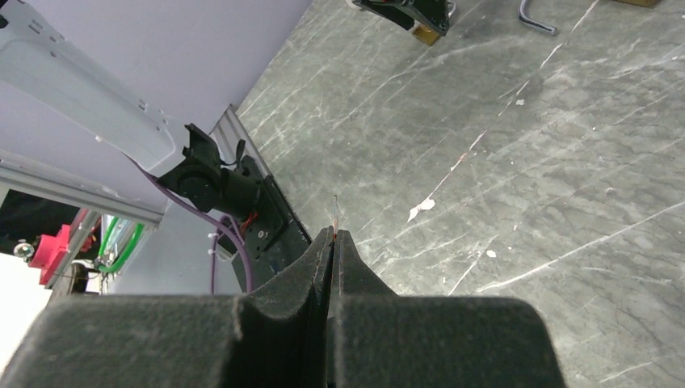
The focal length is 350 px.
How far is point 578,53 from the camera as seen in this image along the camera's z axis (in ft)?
0.986

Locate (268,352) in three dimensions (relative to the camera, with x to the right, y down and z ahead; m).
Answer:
(-0.010, 0.021, 0.045)

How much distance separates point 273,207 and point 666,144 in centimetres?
41.8

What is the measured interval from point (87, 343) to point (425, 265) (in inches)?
12.28

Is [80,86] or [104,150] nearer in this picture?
[80,86]

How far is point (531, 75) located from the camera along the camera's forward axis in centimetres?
32.2

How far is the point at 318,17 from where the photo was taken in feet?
2.090

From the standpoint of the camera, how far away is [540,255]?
0.866 ft

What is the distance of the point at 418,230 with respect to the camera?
341 mm

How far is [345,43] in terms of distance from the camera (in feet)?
1.790

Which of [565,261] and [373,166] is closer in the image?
[565,261]

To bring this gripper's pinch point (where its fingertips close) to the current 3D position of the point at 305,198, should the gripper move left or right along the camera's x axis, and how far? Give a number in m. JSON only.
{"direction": "left", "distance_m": 0.052}

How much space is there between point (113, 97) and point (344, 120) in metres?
0.265

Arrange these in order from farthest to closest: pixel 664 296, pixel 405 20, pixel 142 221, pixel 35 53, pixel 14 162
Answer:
pixel 142 221 → pixel 14 162 → pixel 405 20 → pixel 35 53 → pixel 664 296

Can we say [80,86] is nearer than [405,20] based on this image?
Yes

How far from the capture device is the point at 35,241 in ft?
3.771

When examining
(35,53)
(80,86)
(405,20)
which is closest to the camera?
(35,53)

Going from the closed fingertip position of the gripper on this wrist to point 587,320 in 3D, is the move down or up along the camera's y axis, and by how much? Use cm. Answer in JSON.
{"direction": "down", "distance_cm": 6.7}

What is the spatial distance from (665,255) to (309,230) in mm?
336

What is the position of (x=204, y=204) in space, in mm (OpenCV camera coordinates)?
(-192, 17, 467)

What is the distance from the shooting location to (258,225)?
506mm

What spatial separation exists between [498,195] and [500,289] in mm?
80

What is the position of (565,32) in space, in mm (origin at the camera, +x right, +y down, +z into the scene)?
(197, -145, 316)

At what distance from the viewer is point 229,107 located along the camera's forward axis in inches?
29.16

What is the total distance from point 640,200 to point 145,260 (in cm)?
83.3

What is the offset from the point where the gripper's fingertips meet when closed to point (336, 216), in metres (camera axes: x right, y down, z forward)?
(-0.009, 0.009, 0.266)

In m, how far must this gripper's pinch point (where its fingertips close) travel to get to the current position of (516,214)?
0.199
